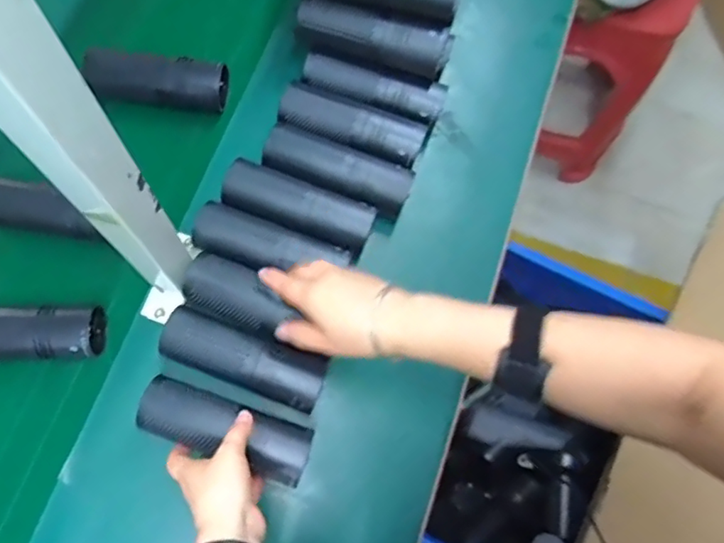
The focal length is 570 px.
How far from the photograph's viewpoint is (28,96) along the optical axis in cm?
24.5

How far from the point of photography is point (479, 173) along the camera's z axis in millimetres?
677

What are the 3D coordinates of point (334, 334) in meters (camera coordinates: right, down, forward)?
(-0.024, 0.052, 0.469)

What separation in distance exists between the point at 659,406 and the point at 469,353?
4.81 inches

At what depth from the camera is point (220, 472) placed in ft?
1.449

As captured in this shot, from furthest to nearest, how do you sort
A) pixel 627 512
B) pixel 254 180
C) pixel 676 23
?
pixel 676 23
pixel 627 512
pixel 254 180

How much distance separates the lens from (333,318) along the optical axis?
18.57 inches

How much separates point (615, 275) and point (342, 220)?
106.2 cm

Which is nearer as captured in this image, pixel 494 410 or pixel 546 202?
pixel 494 410

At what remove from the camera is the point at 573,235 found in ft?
4.989

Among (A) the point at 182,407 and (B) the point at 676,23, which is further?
(B) the point at 676,23

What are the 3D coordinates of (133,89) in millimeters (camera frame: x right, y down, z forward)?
(-264, -210, 628)

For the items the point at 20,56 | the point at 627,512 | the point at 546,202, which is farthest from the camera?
the point at 546,202

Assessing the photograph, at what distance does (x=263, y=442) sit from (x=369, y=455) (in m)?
0.143

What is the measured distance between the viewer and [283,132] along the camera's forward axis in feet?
2.004

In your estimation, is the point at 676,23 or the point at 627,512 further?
the point at 676,23

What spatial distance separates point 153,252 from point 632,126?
142.8 cm

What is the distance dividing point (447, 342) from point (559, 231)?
1175mm

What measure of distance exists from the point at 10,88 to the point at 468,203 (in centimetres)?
52.0

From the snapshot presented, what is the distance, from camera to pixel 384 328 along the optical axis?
45.7cm

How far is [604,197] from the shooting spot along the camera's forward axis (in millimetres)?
1695

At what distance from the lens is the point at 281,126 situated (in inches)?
24.09

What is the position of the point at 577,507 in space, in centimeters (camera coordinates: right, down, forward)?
(34.0, 37.9, 96.9)
